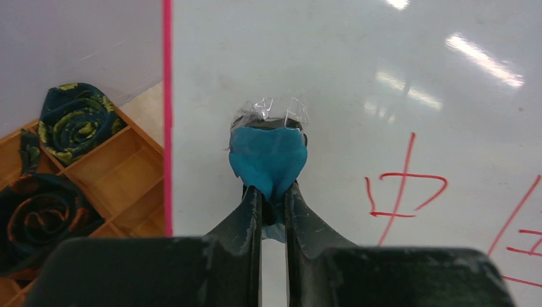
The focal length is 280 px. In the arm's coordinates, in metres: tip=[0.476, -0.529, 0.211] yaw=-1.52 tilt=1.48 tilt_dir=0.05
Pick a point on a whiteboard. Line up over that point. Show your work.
Whiteboard: at (420, 68)
Going straight down, the gripper lands at: (275, 189)
Error right in the picture: about 0.078 m
Error up in the picture: about 0.053 m
Picture right, in the arm's axes = (cos(yaw), sin(yaw)) = (cos(-1.52), sin(-1.52)) = (0.051, -0.999)
Picture up, in the arm's axes = (-sin(yaw), cos(yaw)) = (0.999, 0.051)
Move = error right * picture right + error up * picture up = 0.078 * (0.051, -0.999) + 0.053 * (0.999, 0.051) = (0.057, -0.075) m
Goal = tip + move = (0.476, -0.529) + (0.057, -0.075) = (0.533, -0.604) m
Distance to move = sqrt(0.057^2 + (-0.075)^2) = 0.094 m
Already lined up (within 0.02 m)? 0.094 >= 0.02, so no
